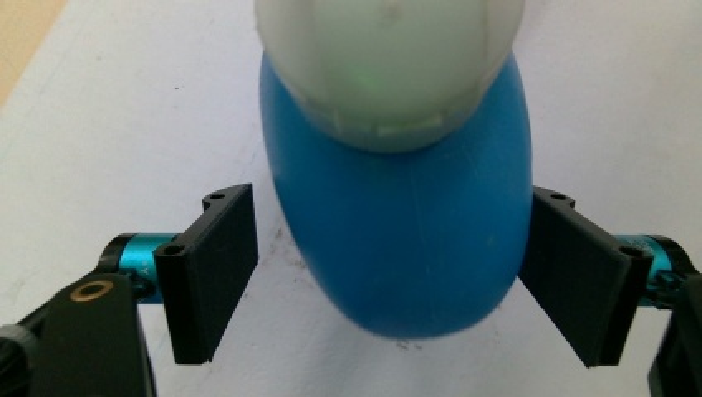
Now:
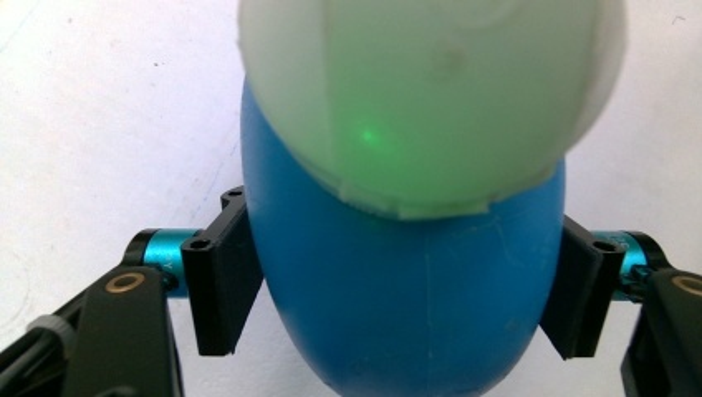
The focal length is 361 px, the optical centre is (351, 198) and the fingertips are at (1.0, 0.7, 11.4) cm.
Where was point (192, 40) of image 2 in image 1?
[209, 63]
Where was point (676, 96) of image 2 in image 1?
[675, 63]
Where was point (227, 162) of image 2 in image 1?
[248, 171]
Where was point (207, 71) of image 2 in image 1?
[224, 90]
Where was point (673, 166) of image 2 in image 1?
[675, 133]
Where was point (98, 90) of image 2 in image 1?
[127, 116]
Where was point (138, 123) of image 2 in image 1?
[165, 143]
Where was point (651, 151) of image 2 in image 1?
[654, 120]
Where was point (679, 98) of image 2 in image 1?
[679, 65]
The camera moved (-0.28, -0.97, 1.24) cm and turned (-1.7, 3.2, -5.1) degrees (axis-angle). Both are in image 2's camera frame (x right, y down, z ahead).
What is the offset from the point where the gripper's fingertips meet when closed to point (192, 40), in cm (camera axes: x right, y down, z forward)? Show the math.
Same point in image 1: (209, 63)
Lens distortion: small
With the camera's turn undone = (209, 63) rotated by (1.7, -3.2, 5.1) degrees = (197, 34)
Disparity in y = 34 − 40 = -6 px, too small to triangulate
Depth by eye ≈ 24.0 cm
Right of the camera = (x − centre x) × depth ÷ focal length = (192 − 351) × 24.0 ÷ 361 = -10.6 cm
Down from the camera = (y − centre y) × depth ÷ focal length = (40 − 198) × 24.0 ÷ 361 = -10.5 cm
From the fingertips = (right, down, depth) − fingertips = (-10.6, -10.5, 24.0) − (1.0, 0.7, 11.4) = (-11.6, -11.2, 12.6) cm
Would closing now pinch that exact spot? no
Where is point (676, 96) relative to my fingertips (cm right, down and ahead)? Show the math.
Same point in image 1: (675, 63)
Lens distortion: small
With the camera's turn undone = (675, 63) rotated by (1.7, -3.2, 5.1) degrees = (654, 85)
Disparity in x = 654 − 676 = -22 px
Pixels from centre = 654 − 351 = 303 px
Depth = (focal length × move right − pixels from centre × move ahead) ÷ disparity = (361 × (-0.28) − 303 × 1.24) ÷ (-22) = (-101.08 − 375.72) ÷ (-22) = -476.8 ÷ (-22) = 21.7 cm
Right of the camera ≈ 19.8 cm
Down from the camera ≈ -6.2 cm
From the fingertips = (right, down, depth) − fingertips = (19.8, -6.2, 21.7) − (1.0, 0.7, 11.4) = (18.8, -6.9, 10.3) cm
Would closing now pinch that exact spot? no
